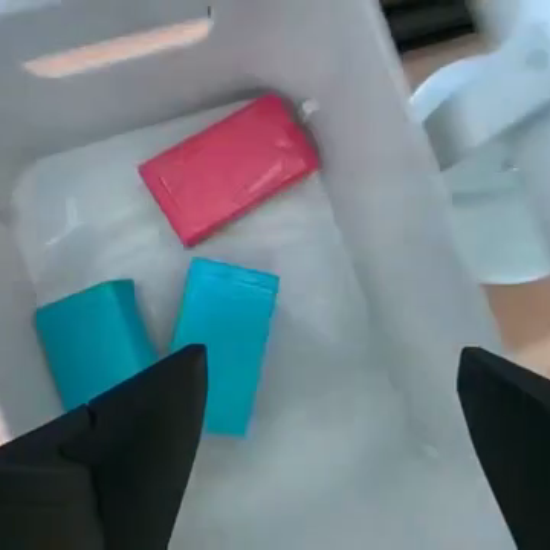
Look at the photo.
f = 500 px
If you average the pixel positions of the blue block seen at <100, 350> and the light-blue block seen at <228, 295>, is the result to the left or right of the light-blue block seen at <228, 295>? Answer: Left.
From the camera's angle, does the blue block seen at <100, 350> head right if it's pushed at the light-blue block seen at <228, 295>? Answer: Yes.
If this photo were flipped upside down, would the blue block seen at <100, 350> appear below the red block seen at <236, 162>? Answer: No.
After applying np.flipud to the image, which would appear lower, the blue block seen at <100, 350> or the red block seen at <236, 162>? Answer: The red block.
